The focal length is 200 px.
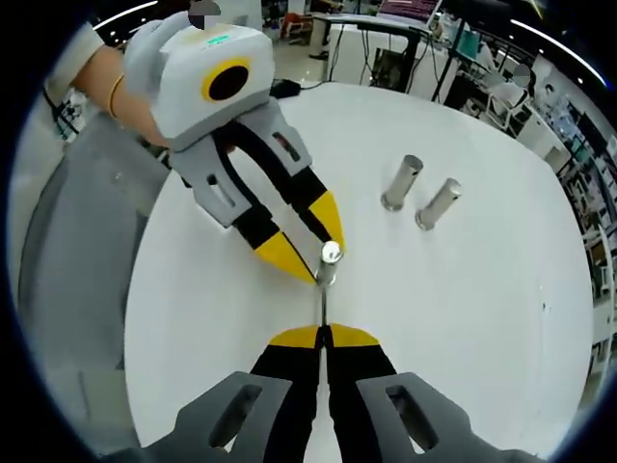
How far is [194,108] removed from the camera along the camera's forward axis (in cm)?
7.2

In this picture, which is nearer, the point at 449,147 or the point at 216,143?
the point at 216,143

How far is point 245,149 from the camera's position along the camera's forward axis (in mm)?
133

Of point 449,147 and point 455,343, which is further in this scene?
point 449,147

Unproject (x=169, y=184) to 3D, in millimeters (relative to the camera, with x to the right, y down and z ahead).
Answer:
(-205, -68, 216)

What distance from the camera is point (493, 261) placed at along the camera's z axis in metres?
0.19

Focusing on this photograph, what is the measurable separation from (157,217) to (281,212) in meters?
0.16

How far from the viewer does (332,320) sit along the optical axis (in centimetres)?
15.9

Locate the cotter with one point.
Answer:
[325, 302]

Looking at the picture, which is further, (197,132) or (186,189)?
(186,189)

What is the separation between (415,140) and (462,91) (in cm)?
213.2

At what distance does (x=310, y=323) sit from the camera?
158 mm

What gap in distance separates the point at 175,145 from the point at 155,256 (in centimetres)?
15.2

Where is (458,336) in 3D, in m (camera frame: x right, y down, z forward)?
(0.140, 0.102, 0.151)

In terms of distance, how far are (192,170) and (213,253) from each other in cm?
9.9

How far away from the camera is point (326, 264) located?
4.75 inches

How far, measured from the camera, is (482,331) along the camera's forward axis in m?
0.15

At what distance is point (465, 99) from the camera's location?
52.89 inches
